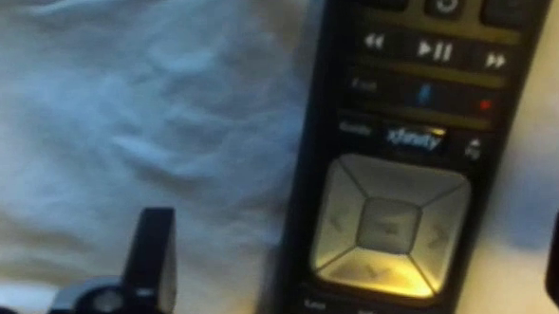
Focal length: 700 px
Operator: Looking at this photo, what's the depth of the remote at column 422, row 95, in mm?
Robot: Roughly 158 mm
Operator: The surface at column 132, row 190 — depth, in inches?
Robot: Roughly 7 in
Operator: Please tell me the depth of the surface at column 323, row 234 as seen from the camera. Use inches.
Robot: Roughly 7 in
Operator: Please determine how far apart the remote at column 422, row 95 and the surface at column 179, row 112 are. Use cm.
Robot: Roughly 6 cm
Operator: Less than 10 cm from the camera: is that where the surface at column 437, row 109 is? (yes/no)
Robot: No
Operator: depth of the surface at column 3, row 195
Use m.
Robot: Roughly 0.18 m
